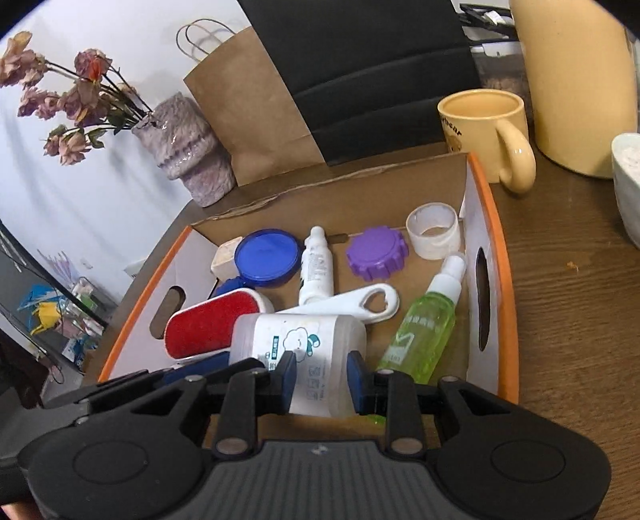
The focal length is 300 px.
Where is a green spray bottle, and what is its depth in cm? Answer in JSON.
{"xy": [424, 332], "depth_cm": 16.7}
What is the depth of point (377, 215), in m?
0.264
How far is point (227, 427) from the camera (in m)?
0.062
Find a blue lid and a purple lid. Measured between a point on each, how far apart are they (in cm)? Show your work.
Blue lid: pixel (267, 256), depth ≈ 29.6 cm
Purple lid: pixel (376, 252), depth ≈ 24.2 cm
Difference in the image plane ≈ 10.0 cm
Depth difference = 29.6 − 24.2 = 5.4 cm
Total distance = √(difference in the image plane² + depth difference²) = √(10.0² + 5.4²) = 11.4 cm
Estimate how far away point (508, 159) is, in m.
0.216
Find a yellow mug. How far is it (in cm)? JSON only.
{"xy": [480, 120], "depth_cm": 20.7}
